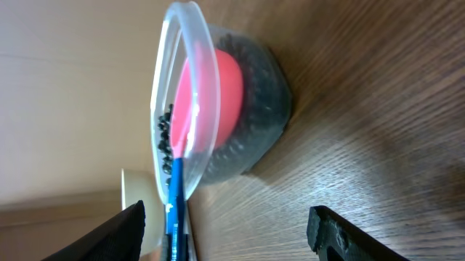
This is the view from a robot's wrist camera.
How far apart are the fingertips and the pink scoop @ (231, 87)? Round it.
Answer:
About 0.08 m from the pink scoop @ (231, 87).
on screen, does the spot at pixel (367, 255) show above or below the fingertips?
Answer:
In the picture, the spot at pixel (367, 255) is below the fingertips.
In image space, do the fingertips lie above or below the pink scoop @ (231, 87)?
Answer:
The fingertips appear below the pink scoop @ (231, 87) in the image.
